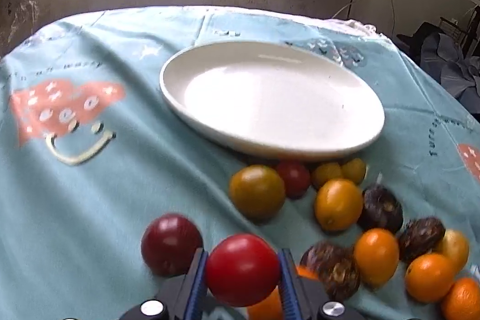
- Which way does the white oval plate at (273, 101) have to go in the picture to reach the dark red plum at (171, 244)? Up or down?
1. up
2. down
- 2. down
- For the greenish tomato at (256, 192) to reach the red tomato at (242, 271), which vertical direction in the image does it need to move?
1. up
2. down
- 2. down
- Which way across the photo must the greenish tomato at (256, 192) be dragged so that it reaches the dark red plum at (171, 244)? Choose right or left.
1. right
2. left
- 2. left
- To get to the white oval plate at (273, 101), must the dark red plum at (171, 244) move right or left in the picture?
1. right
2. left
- 1. right
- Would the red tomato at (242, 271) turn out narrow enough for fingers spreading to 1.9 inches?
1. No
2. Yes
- 2. Yes
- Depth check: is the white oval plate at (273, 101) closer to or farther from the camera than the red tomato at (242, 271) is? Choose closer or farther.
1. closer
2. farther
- 2. farther
